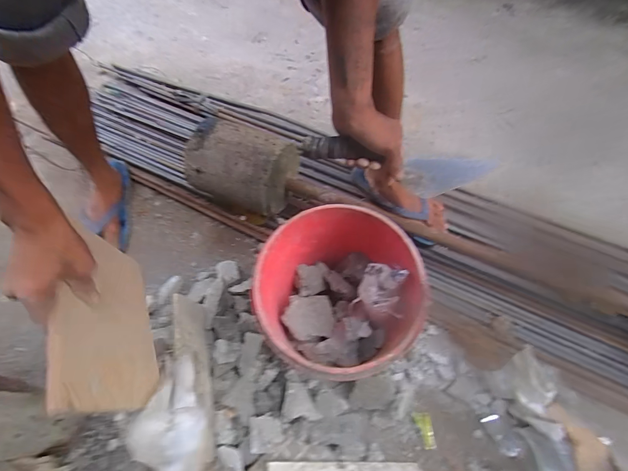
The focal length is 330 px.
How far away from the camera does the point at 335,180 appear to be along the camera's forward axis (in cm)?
79.5

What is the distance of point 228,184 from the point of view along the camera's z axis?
2.098 ft

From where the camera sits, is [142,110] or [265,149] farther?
[142,110]

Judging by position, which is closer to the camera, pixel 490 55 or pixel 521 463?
pixel 521 463

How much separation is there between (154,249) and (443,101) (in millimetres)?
896

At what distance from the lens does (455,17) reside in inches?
48.64

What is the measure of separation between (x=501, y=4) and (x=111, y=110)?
146.3 centimetres

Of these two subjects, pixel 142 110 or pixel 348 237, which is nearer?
pixel 348 237

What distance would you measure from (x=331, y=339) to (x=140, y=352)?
27.7cm

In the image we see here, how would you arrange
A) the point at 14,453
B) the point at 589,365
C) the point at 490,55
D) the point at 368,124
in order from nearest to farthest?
the point at 368,124
the point at 14,453
the point at 589,365
the point at 490,55

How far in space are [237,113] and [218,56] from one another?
0.320 metres

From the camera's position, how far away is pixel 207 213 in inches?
30.21

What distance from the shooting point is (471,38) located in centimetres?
119.2

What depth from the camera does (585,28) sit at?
1212 millimetres

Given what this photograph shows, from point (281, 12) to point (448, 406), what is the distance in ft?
4.530

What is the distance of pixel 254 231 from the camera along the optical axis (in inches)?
29.49

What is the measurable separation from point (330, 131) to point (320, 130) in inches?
1.00

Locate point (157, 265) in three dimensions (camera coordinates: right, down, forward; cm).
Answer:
(-33.5, 6.5, 70.6)

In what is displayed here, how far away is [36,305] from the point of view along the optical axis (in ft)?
1.090

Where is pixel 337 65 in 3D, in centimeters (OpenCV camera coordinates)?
(2.7, -19.6, 38.1)

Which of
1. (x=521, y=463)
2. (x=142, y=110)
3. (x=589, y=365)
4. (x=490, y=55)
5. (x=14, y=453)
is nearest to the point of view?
(x=14, y=453)

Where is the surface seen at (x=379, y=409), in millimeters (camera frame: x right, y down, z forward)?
(111, 294, 556)

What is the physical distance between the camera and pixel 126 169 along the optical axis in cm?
79.6
